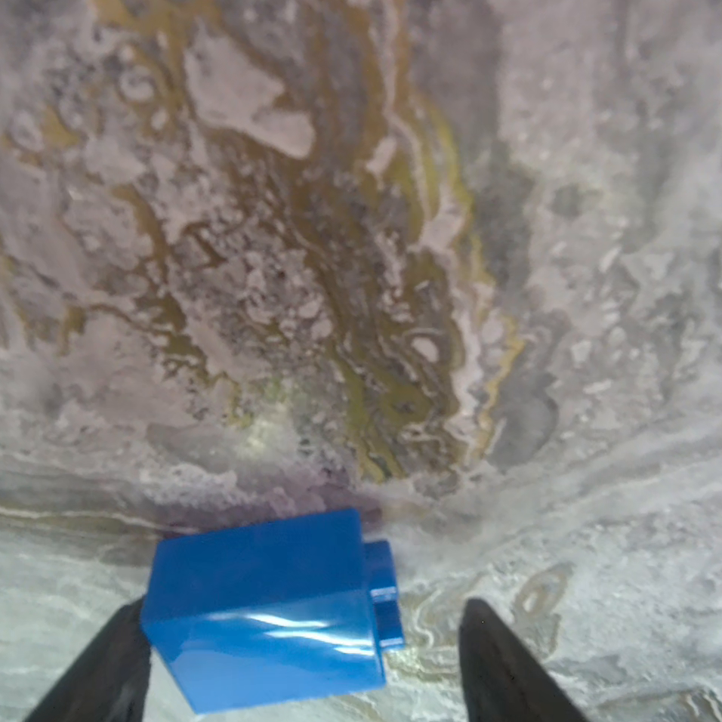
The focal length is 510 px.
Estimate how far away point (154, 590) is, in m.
0.088
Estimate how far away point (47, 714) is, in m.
0.067
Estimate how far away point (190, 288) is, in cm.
7.0
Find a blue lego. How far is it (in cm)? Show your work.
Location: (268, 615)
Edge pixels: (146, 634), (396, 593)
Size in pixels = √((396 - 146)² + (634 - 593)²) = 253 px
True size ≈ 4.3 cm
Distance = focal length · true size / size in pixels = 510 · 4.3 / 253 = 8.7 cm
